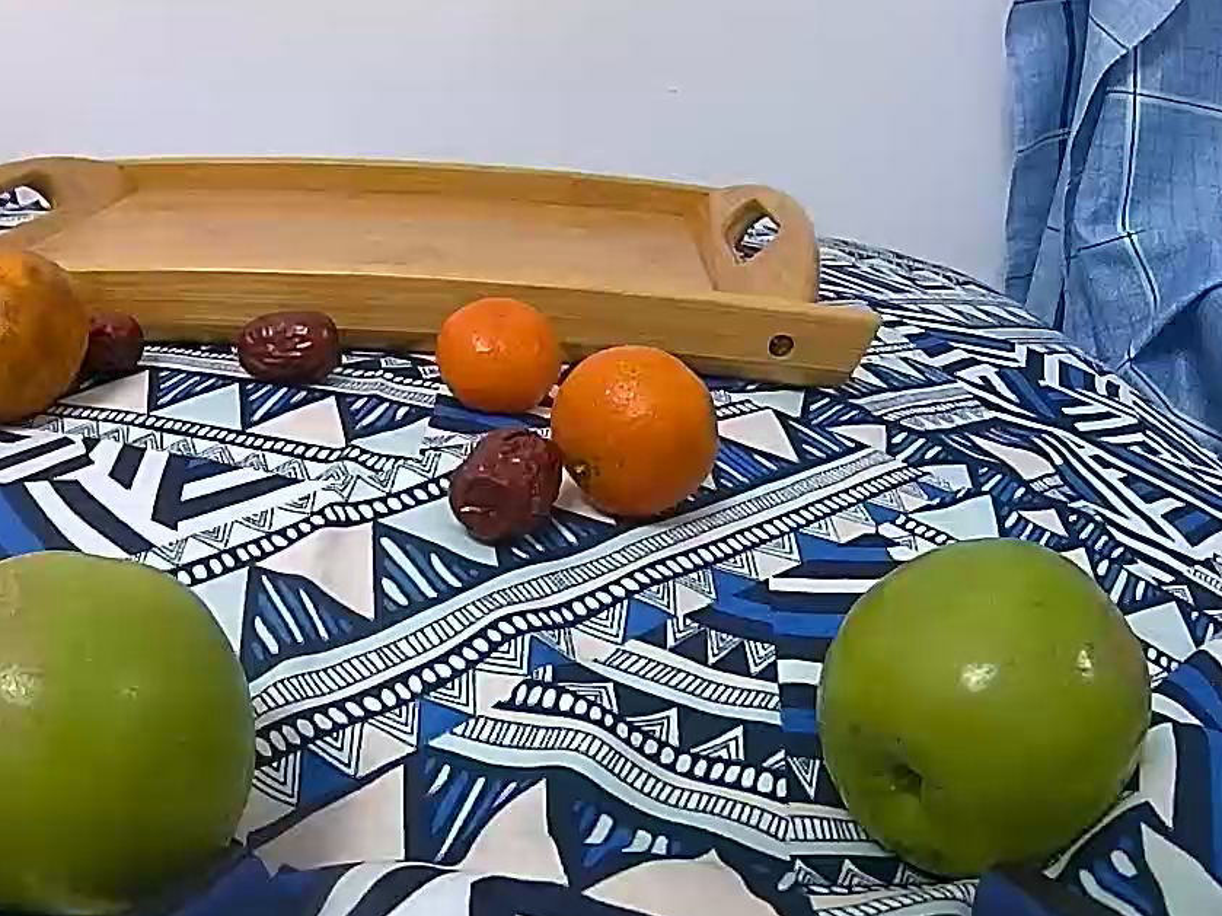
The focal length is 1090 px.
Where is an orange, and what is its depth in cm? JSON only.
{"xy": [631, 423], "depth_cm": 24.4}
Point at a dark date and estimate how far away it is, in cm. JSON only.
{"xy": [501, 488], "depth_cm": 23.8}
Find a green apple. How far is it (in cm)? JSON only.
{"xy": [988, 686], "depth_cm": 16.0}
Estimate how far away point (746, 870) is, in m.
0.172
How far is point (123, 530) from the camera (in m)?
0.235
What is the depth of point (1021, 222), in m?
0.719
